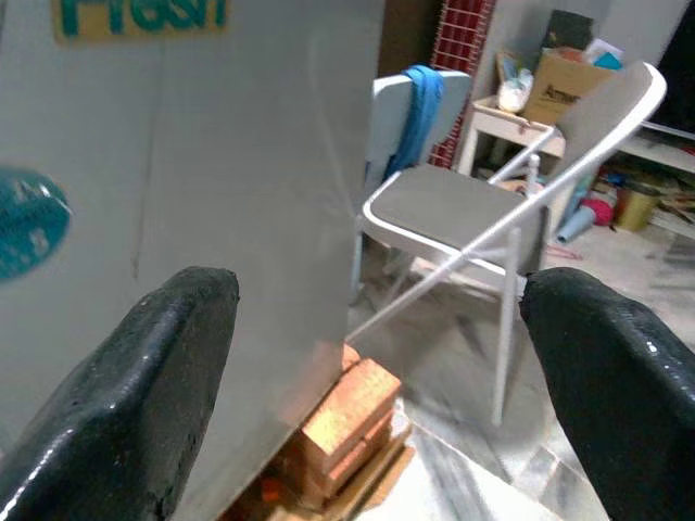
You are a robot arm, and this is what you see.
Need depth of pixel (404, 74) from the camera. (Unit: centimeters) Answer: 97.9
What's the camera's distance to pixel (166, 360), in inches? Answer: 2.5
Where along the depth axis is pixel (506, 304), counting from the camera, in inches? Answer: 31.2
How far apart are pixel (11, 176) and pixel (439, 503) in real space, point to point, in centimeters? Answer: 83.9
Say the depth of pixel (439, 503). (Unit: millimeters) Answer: 806
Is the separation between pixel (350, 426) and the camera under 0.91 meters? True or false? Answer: true
